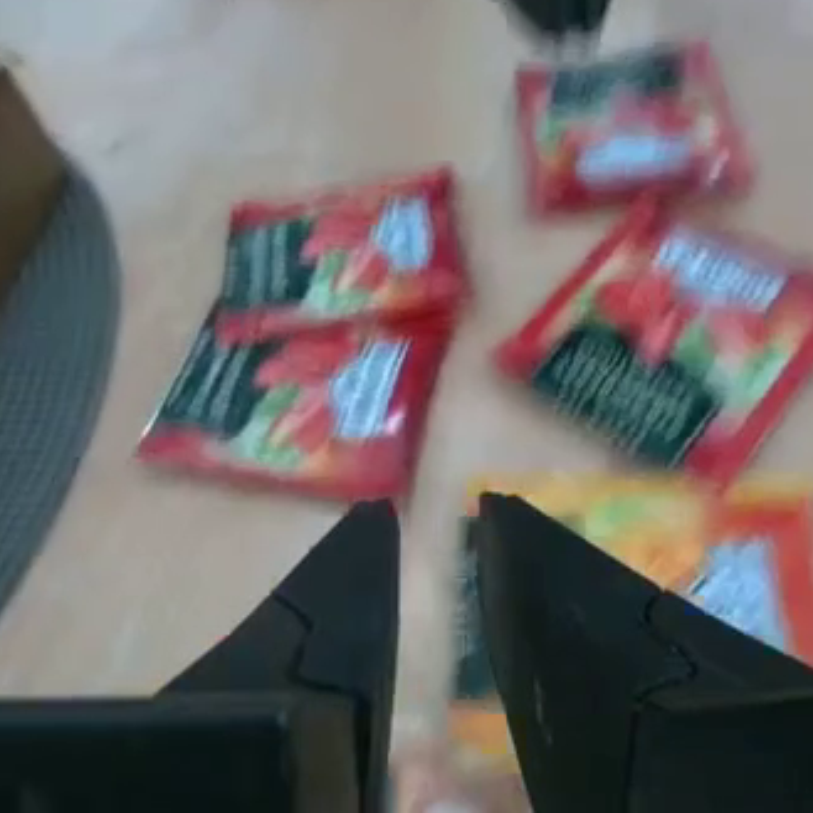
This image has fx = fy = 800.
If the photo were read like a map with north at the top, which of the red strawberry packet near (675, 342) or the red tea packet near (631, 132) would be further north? the red tea packet
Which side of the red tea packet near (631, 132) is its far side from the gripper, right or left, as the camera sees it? right
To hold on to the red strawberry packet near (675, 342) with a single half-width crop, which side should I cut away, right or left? left
